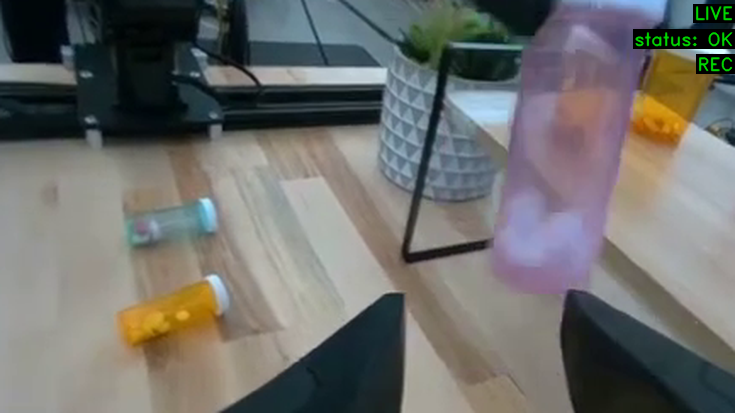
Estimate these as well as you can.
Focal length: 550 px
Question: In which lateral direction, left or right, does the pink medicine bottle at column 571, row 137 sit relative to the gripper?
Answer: right

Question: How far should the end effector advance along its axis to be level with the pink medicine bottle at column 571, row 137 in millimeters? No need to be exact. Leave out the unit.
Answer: 10

